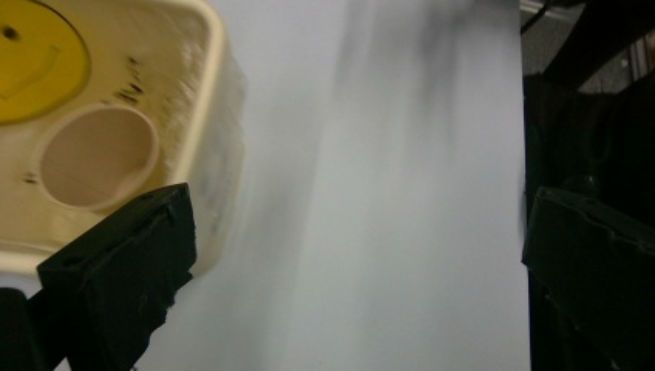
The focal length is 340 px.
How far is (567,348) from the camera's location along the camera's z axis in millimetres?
273

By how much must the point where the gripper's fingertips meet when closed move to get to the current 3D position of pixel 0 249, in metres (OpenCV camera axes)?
(-0.146, 0.019, 0.025)

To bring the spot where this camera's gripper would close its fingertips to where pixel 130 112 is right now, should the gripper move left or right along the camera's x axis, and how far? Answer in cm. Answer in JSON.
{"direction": "left", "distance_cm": 14.4}

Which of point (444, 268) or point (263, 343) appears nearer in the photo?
point (263, 343)

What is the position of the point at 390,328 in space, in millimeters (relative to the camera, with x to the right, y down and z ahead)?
(53, 120, 282)

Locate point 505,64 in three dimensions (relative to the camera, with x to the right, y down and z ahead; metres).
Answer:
(0.203, -0.139, 0.379)

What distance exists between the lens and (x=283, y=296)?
0.28 meters

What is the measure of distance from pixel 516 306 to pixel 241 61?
0.36 meters

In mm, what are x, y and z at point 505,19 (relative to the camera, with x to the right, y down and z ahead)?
(214, -200, 399)

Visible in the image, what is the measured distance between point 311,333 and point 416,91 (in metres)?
0.26

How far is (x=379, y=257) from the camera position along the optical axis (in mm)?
300

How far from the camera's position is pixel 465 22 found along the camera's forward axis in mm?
393

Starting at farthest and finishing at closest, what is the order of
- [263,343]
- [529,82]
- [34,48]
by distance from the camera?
[529,82] → [263,343] → [34,48]

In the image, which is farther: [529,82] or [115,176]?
[529,82]

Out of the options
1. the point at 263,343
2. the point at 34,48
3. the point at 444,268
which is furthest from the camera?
the point at 444,268

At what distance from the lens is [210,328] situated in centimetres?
26.8

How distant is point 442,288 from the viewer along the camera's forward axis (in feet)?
0.97

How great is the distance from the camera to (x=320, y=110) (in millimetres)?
340

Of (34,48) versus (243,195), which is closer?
(34,48)

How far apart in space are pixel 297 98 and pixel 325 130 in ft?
0.15

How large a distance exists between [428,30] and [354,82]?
0.12m

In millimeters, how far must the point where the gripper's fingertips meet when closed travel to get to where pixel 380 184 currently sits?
213

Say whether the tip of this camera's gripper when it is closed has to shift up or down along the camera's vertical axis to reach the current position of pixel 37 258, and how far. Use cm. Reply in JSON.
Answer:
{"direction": "down", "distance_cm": 2.3}

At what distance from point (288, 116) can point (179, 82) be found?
4.48 inches

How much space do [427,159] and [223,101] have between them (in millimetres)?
217

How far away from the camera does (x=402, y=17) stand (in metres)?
0.39

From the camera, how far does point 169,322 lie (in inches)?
10.50
